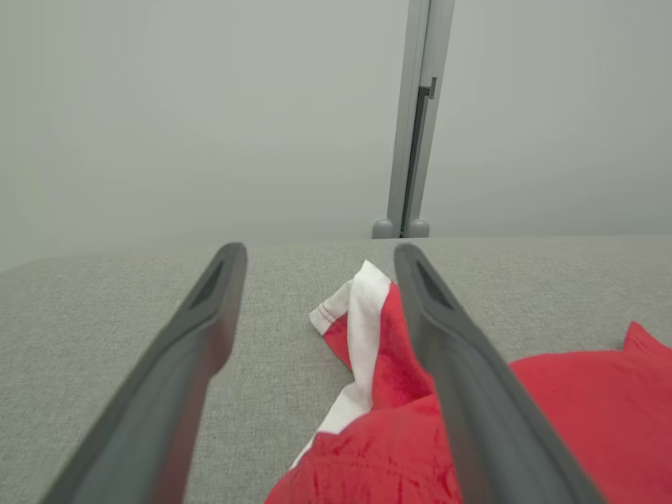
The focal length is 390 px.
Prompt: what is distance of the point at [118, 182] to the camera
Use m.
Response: Around 0.68 m.

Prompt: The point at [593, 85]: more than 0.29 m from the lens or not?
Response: Yes.

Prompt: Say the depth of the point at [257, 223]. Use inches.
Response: Around 29 in.

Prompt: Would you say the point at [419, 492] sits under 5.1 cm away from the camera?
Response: No.

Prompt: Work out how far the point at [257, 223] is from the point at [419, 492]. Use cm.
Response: Around 65 cm.

